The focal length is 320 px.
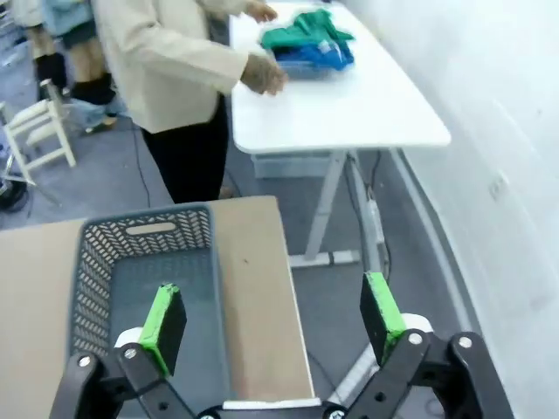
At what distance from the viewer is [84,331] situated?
382 mm

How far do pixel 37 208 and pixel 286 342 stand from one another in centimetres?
201.8

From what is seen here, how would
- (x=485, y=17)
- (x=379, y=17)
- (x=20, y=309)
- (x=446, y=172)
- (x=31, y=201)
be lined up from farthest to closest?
(x=379, y=17) > (x=31, y=201) > (x=446, y=172) > (x=485, y=17) > (x=20, y=309)

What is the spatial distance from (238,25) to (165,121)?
68.1 cm

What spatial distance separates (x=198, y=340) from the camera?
46.7 cm

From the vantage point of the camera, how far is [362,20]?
2218mm

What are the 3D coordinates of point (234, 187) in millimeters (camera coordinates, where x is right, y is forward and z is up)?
(-262, 1797, 169)

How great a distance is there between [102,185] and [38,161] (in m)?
0.631

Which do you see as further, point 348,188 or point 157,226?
point 348,188

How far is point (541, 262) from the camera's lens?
89.6 centimetres

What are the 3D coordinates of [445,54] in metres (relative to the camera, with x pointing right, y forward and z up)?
(0.845, 1.326, 0.830)

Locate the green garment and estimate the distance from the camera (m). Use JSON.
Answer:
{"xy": [306, 26], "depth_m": 0.772}

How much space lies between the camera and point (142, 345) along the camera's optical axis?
95 millimetres

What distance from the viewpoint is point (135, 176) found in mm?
1812

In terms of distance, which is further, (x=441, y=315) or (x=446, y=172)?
(x=446, y=172)

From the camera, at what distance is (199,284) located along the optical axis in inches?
20.44

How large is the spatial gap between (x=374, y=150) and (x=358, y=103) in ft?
4.072

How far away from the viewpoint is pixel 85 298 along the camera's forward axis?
40.7 centimetres
